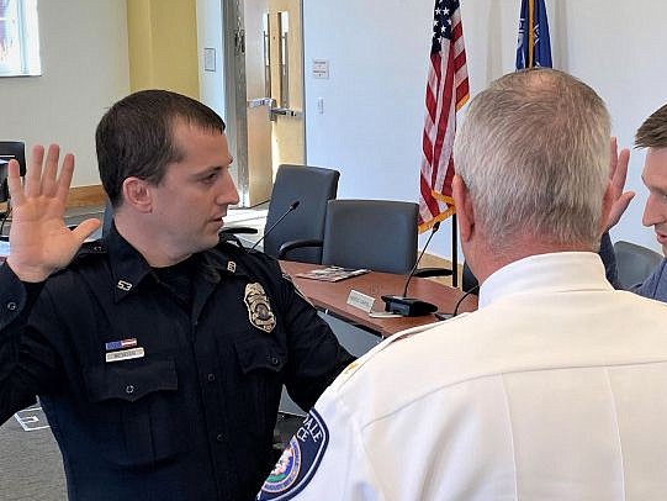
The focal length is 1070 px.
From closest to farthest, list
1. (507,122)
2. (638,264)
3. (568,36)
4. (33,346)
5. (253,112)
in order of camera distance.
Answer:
(507,122)
(33,346)
(638,264)
(568,36)
(253,112)

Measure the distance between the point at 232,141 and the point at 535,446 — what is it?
9.33m

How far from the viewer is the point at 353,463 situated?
3.63 ft

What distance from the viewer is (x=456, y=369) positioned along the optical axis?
111 centimetres

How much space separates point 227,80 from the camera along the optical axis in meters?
10.2

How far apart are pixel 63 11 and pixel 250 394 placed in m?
9.30

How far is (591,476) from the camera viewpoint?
1125 mm

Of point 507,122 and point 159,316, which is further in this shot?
point 159,316

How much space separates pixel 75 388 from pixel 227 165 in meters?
0.52

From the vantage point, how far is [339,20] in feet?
27.2

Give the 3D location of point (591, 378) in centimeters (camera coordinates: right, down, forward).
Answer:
(27, 14, 114)

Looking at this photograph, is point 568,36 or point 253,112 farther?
point 253,112

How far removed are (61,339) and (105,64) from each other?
31.2 ft

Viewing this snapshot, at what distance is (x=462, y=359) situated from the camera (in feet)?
3.66

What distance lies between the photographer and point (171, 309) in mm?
2009

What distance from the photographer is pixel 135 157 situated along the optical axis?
202 centimetres

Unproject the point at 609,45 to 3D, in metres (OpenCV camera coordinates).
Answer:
(1.43, -1.06, 5.55)

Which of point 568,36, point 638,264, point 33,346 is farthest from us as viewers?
point 568,36

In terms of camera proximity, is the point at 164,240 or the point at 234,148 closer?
the point at 164,240

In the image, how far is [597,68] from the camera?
18.6ft

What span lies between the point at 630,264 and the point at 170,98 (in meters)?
2.34

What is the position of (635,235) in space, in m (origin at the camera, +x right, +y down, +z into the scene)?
(1.54, -0.08, 5.47)

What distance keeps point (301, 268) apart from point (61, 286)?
278 centimetres
